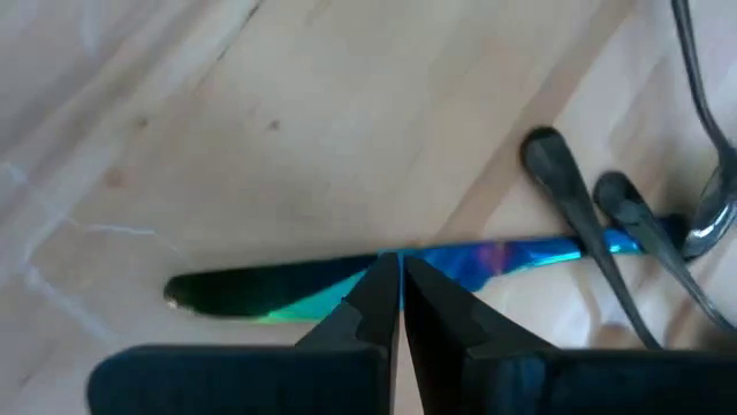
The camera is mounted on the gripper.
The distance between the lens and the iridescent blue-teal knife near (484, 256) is 0.137 metres.
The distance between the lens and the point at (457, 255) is 0.132 metres.
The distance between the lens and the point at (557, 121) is 0.145 metres.
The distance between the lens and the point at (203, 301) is 0.099 metres.
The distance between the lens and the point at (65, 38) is 0.081 metres.
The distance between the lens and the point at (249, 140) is 0.100 metres.
